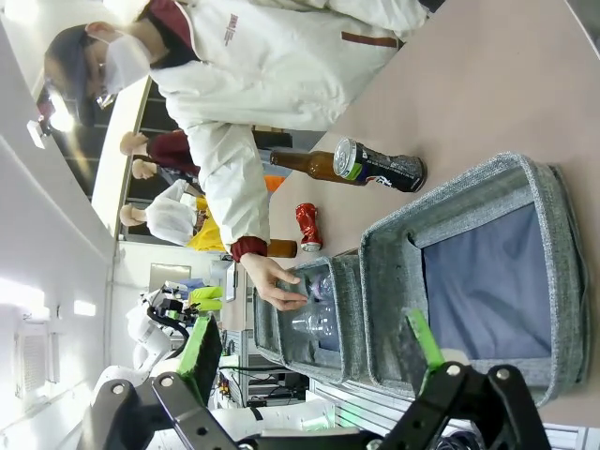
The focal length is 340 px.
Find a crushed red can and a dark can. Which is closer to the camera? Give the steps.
Crushed red can: at (311, 243), depth ≈ 82.5 cm
Dark can: at (357, 163), depth ≈ 44.7 cm
Comparison: 44.7 < 82.5
Closer to the camera: dark can
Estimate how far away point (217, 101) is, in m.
0.71
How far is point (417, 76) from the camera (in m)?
0.50
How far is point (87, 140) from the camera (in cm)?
467.0
